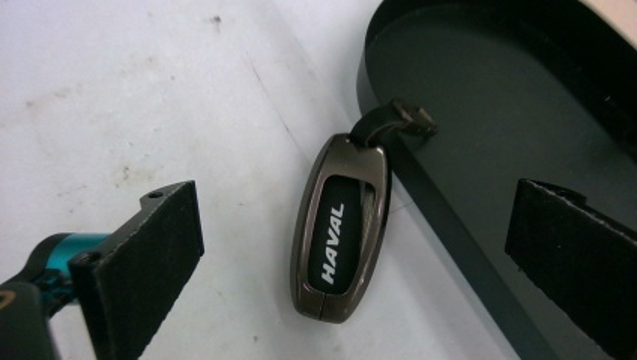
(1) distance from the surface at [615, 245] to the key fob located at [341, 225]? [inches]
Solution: That's roughly 4.0 in.
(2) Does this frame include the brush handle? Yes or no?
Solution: No.
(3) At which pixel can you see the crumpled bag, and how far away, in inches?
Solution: I can't spot any crumpled bag.
